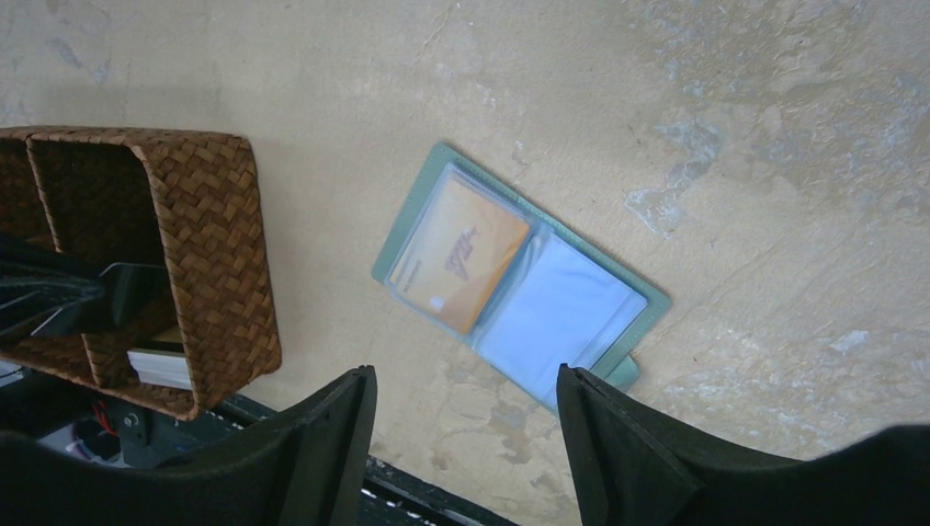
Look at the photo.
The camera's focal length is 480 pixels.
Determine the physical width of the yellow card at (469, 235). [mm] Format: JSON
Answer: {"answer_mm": 59}
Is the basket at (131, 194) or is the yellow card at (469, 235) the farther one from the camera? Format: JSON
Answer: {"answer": "basket"}
